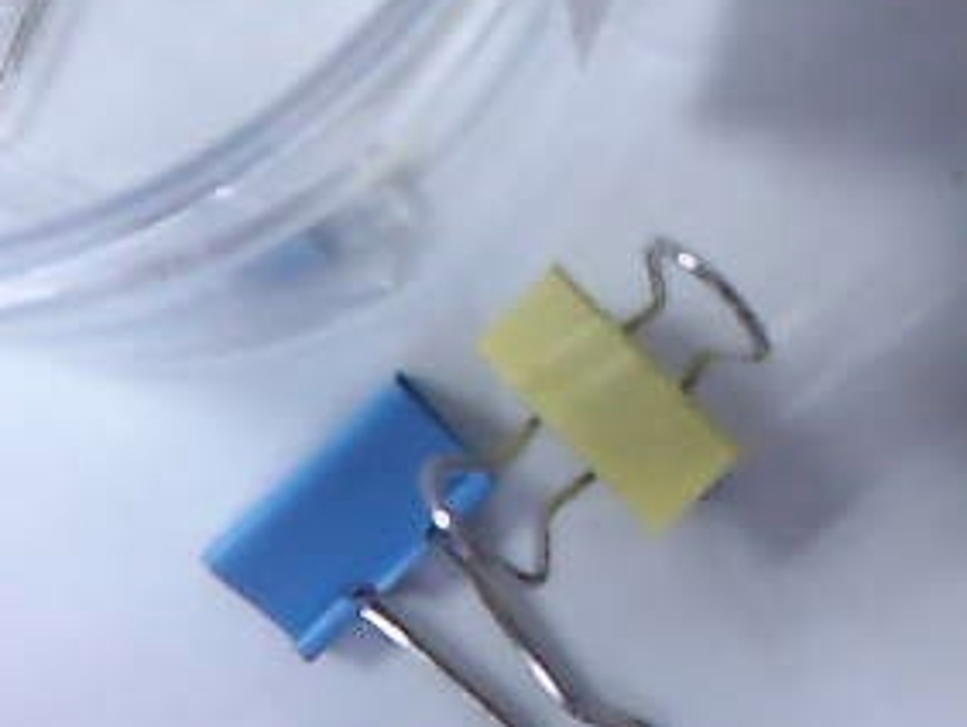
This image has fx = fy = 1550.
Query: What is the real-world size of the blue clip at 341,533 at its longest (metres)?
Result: 0.025 metres
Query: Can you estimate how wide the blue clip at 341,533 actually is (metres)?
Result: 0.014 metres
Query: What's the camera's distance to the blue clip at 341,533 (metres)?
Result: 0.152 metres
